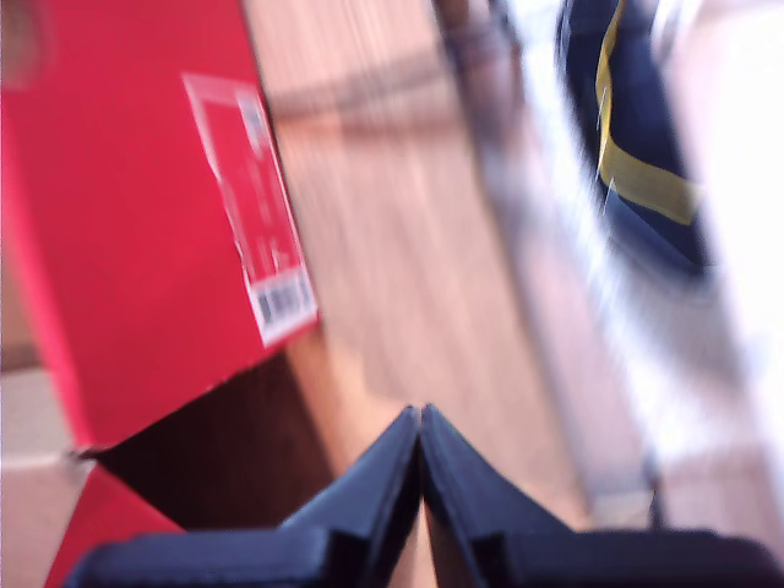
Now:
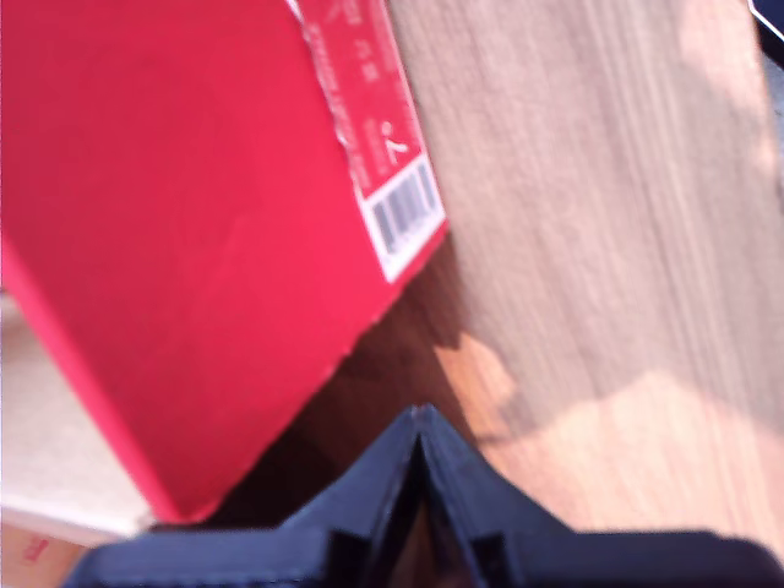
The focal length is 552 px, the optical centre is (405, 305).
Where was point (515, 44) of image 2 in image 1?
[365, 231]
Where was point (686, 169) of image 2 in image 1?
[464, 313]
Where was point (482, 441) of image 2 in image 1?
hidden
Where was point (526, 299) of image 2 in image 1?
[373, 396]
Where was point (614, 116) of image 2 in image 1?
[422, 278]
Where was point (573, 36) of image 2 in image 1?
[398, 230]
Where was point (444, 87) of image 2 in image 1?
[322, 251]
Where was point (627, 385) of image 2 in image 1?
hidden
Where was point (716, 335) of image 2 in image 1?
[492, 423]
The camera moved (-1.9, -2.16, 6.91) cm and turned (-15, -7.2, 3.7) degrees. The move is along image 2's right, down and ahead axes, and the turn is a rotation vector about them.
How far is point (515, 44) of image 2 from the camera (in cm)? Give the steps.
Same point in image 1: (365, 231)
Lens distortion: small
Corrected for the turn = (365, 231) rotated by (15, 7.2, -3.7) degrees = (424, 76)
Parallax in x = 424 - 515 = -91 px
Pixels from centre = 424 - 405 = 19 px
Depth = (focal length * move right - pixels from centre * move ahead) / parallax = (552 * (-1.9) - 19 * 6.91) / (-91) = (-1048.8 - 131.29) / (-91) = -1180.09 / (-91) = 13.0 cm
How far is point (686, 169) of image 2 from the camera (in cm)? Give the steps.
Same point in image 1: (464, 313)
Lens distortion: small
Corrected for the turn = (464, 313) rotated by (15, 7.2, -3.7) degrees = (535, 158)
Parallax in x = 535 - 686 = -151 px
Pixels from centre = 535 - 405 = 130 px
Depth = (focal length * move right - pixels from centre * move ahead) / parallax = (552 * (-1.9) - 130 * 6.91) / (-151) = (-1048.8 - 898.3) / (-151) = -1947.1 / (-151) = 12.9 cm
